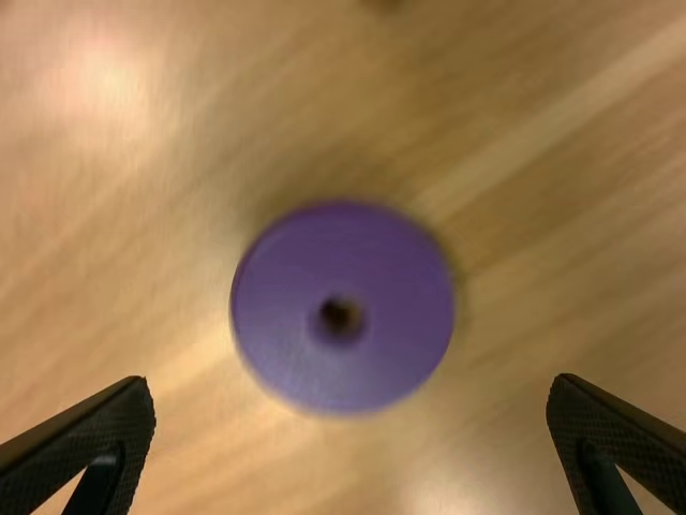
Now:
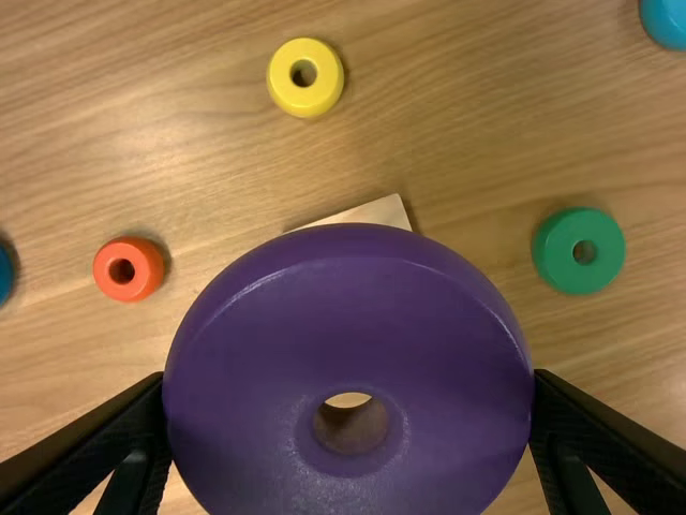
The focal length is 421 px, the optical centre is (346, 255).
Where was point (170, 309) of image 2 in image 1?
[35, 0]
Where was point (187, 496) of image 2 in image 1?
[200, 368]
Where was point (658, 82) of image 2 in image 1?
out of view
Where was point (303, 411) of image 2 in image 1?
moved
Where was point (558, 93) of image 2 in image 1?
out of view
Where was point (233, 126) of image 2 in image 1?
out of view
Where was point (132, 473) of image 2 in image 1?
on the gripper
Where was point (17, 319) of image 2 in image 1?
out of view
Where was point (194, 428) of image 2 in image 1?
moved
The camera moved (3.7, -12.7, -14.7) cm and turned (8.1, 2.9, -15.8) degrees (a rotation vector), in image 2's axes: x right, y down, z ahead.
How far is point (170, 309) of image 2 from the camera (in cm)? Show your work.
Match in image 1: (35, 0)
Lens distortion: small
Corrected for the turn = (35, 0) rotated by (-8.1, -2.9, 15.8) degrees = (100, -4)
Parallax in y = -4 - 309 = -313 px
Pixels from centre = -4 - 255 = -259 px
Depth = (focal length × move down - pixels from centre × move ahead) / parallax = (421 × (-12.7) - (-259) × (-14.7)) / (-313) = (-5346.7 - 3807.3) / (-313) = -9154 / (-313) = 29.2 cm
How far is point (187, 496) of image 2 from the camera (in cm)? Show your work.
Match in image 1: (200, 368)
Lens distortion: small
Corrected for the turn = (200, 368) rotated by (-8.1, -2.9, 15.8) degrees = (133, 386)
Parallax in y = 386 - 496 = -110 px
Pixels from centre = 386 - 255 = 131 px
Depth = (focal length × move down - pixels from centre × move ahead) / parallax = (421 × (-12.7) - 131 × (-14.7)) / (-110) = (-5346.7 - (-1925.7)) / (-110) = -3421 / (-110) = 31.1 cm
